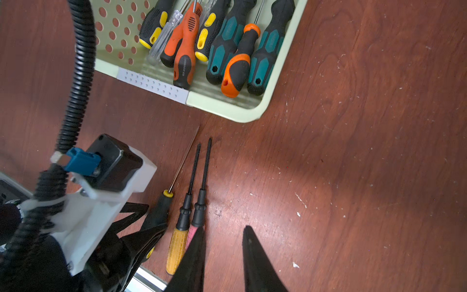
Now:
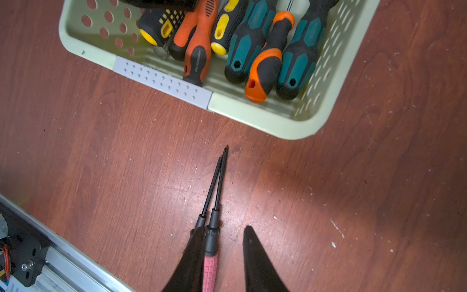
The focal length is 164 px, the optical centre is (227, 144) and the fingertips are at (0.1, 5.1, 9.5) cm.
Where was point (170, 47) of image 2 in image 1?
[161, 57]
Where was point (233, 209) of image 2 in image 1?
[217, 189]
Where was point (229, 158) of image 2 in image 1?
[213, 147]
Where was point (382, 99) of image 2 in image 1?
[333, 92]
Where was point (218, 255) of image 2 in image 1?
[205, 228]
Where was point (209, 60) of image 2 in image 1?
[194, 66]
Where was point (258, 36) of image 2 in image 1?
[230, 46]
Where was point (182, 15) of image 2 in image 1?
[170, 30]
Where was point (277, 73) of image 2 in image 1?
[246, 74]
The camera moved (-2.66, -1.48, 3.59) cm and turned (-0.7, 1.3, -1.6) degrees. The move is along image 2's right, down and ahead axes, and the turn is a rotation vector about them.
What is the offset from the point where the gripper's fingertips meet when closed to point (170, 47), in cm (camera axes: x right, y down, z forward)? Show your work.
Match in image 1: (161, 57)
Lens distortion: small
Corrected for the turn = (161, 57) rotated by (0.7, -1.3, 1.6) degrees = (159, 52)
Disparity in x = 159 - 170 = -11 px
Pixels from centre = 159 - 227 = -68 px
Depth = (focal length * move right - pixels from centre * move ahead) / disparity = (164 * (-2.66) - (-68) * 3.59) / (-11) = (-436.24 - (-244.12)) / (-11) = -192.12 / (-11) = 17.5 cm
Right of the camera ~ -6.1 cm
Down from the camera ~ -9.7 cm
From the fingertips = (right, down, depth) - fingertips = (-6.1, -9.7, 17.5) - (0.1, 5.1, 9.5) = (-6.2, -14.8, 8.0) cm
Between the fingers? no
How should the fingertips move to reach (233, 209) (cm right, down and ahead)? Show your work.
Match in image 1: (217, 189)
Lens distortion: small
Corrected for the turn = (217, 189) rotated by (0.7, -1.3, 1.6) degrees = (212, 187)
Disparity in y = 187 - 209 = -22 px
Pixels from centre = 187 - 144 = 43 px
Depth = (focal length * move down - pixels from centre * move ahead) / disparity = (164 * (-1.48) - 43 * 3.59) / (-22) = (-242.72 - 154.37) / (-22) = -397.09 / (-22) = 18.0 cm
Right of the camera ~ 0.6 cm
Down from the camera ~ 6.7 cm
From the fingertips = (right, down, depth) - fingertips = (0.6, 6.7, 18.0) - (0.1, 5.1, 9.5) = (0.5, 1.6, 8.5) cm
Between the fingers? no
